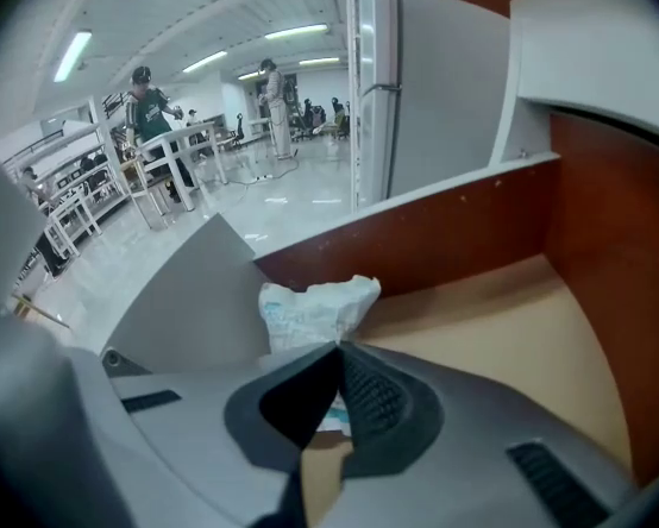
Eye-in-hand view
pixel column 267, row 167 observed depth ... 237.4 cm
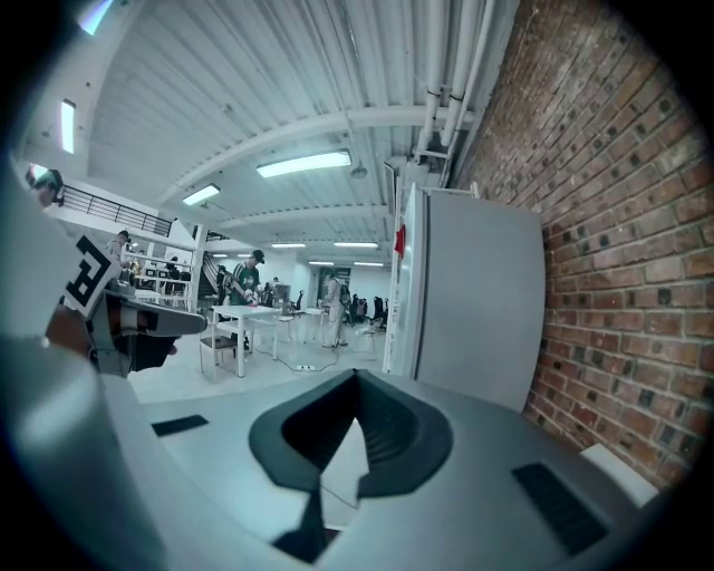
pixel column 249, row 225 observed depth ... 353.7 cm
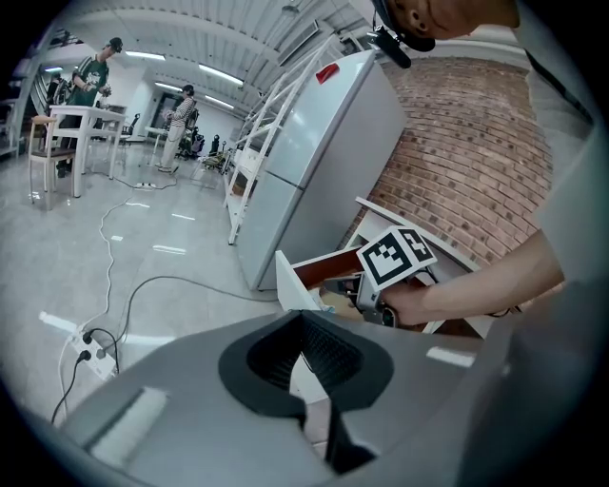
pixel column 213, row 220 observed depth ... 136.1 cm
